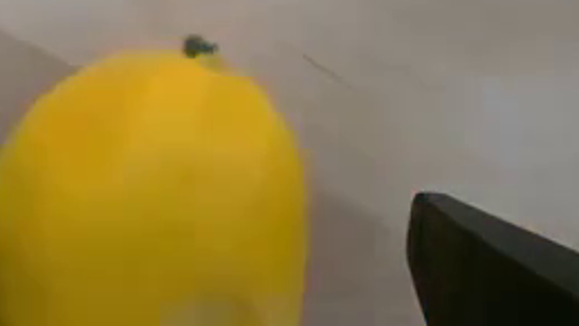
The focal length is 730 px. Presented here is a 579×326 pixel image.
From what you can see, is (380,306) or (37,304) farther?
(380,306)

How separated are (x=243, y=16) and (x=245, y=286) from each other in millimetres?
54

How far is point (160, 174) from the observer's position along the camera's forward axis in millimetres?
102

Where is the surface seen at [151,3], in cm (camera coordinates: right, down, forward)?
(-2.6, -3.0, 13.4)

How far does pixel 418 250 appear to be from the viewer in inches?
4.45

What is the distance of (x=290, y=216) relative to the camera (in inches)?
4.64

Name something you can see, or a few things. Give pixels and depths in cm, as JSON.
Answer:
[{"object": "yellow lemon", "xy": [135, 252], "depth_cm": 10.1}]

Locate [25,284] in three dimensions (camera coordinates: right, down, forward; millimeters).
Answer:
(-38, 18, 101)

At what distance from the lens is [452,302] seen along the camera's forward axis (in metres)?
0.104

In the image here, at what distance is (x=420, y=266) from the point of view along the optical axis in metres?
0.112

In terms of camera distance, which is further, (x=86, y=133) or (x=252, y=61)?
(x=252, y=61)

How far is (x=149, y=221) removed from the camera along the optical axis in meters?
0.101

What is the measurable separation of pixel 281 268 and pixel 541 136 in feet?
0.221

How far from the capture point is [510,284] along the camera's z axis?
3.65 inches

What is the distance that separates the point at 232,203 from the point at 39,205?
0.091ft

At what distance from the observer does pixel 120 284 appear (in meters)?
0.101

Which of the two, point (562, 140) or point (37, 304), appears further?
point (562, 140)
